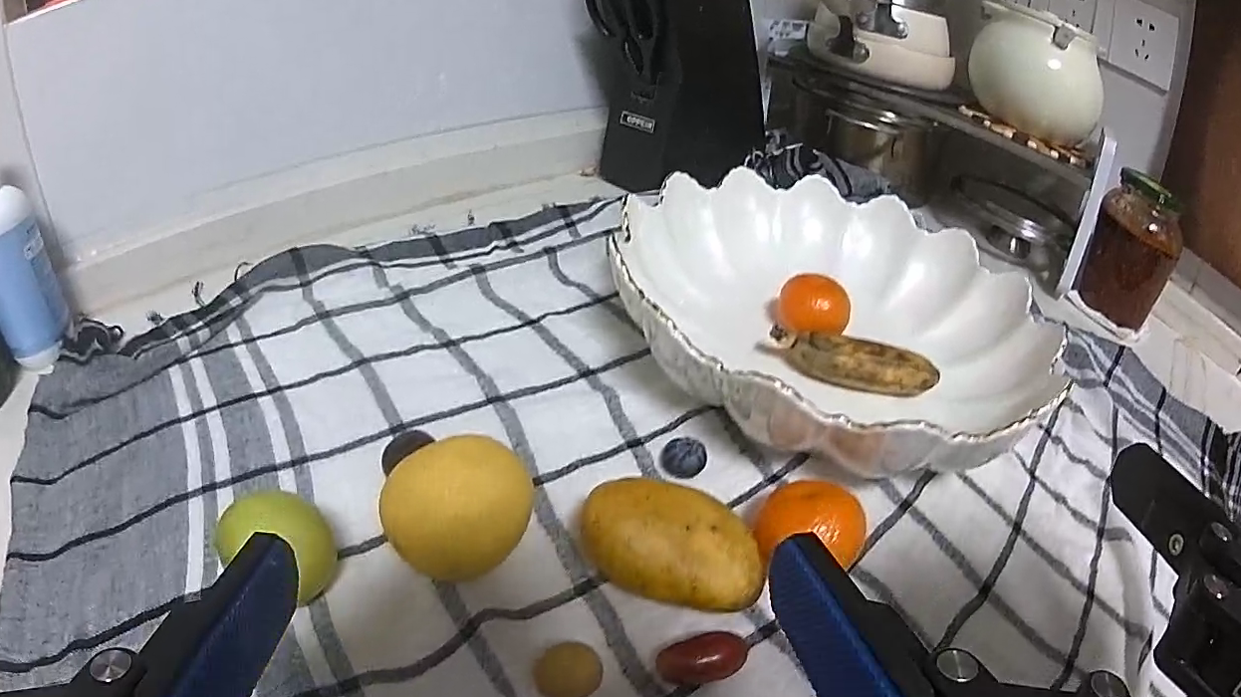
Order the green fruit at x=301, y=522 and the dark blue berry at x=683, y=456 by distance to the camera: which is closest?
green fruit
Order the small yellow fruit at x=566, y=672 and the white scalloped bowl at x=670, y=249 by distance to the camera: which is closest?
small yellow fruit
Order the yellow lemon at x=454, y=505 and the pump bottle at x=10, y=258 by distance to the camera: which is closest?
yellow lemon
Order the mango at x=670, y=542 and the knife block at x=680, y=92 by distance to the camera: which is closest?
mango
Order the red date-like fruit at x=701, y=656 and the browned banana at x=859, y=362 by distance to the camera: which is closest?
red date-like fruit
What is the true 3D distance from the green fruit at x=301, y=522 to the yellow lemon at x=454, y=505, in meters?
0.059
